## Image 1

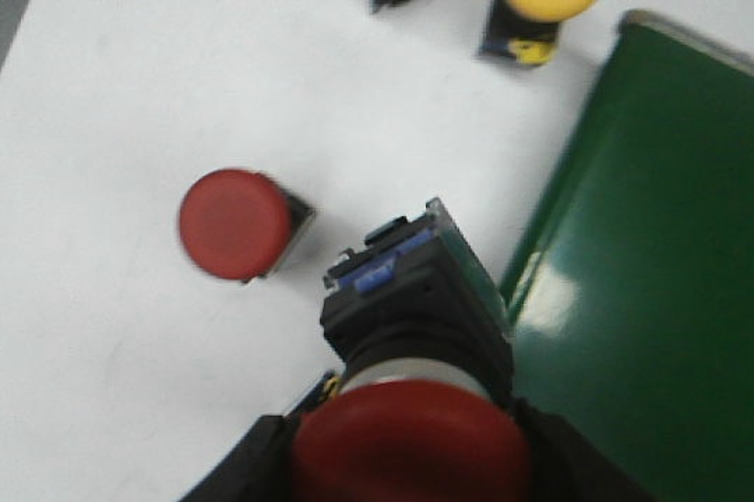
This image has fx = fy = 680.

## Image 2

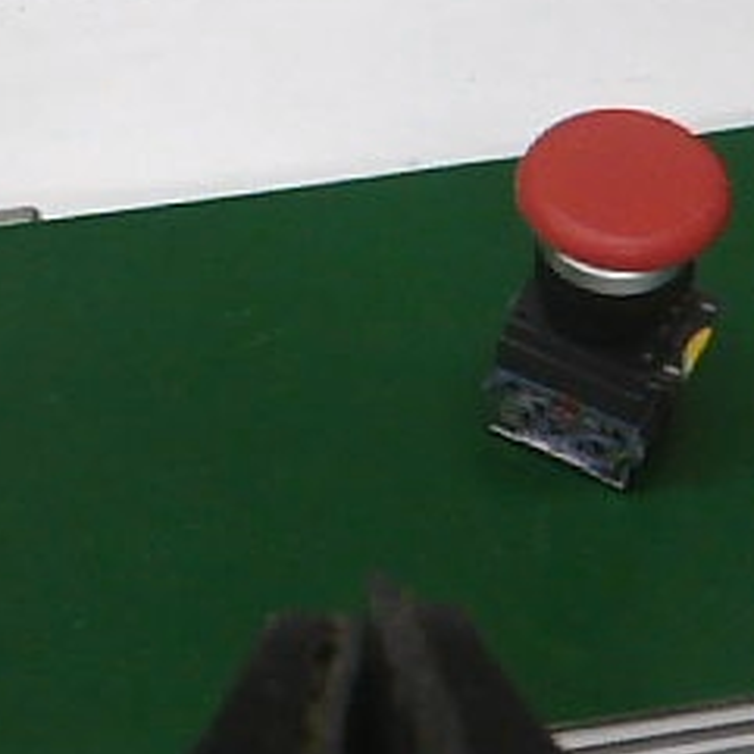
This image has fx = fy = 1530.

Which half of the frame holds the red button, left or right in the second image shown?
right
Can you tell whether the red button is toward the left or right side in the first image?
left
